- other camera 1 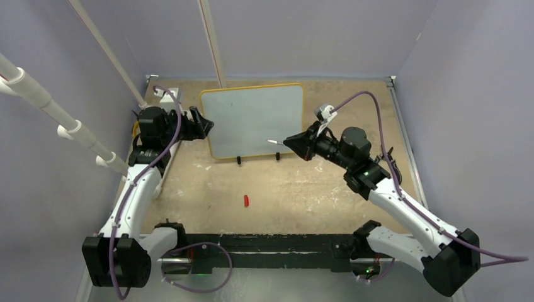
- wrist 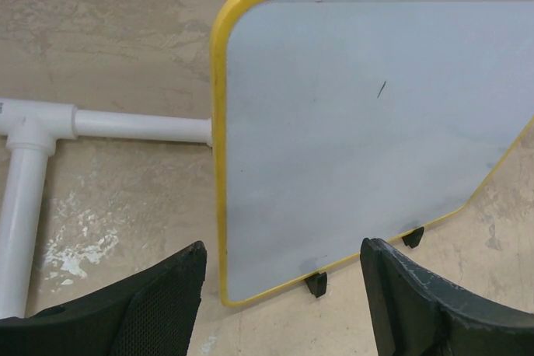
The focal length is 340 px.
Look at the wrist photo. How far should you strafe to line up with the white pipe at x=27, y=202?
About 9.0 inches to the left, I think.
